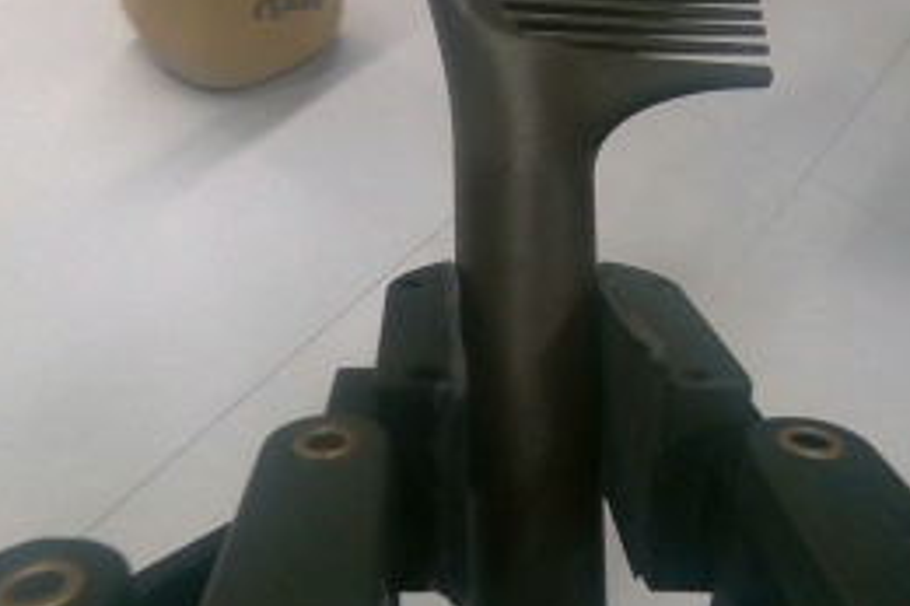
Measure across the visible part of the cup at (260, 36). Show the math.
Real size ≈ 7.4 cm
Edge pixels: (138, 36), (334, 36)
Size in pixels = 334 - 138 = 196 px
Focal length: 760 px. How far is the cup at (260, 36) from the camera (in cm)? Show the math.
Depth = focal length * real size / size in pixels = 760 * 7.4 / 196 = 28.7 cm
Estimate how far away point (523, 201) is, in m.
0.094
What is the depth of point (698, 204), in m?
0.297
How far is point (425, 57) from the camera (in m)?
0.326
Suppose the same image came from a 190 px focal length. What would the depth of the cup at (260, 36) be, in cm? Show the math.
Depth = focal length * real size / size in pixels = 190 * 7.4 / 196 = 7.2 cm
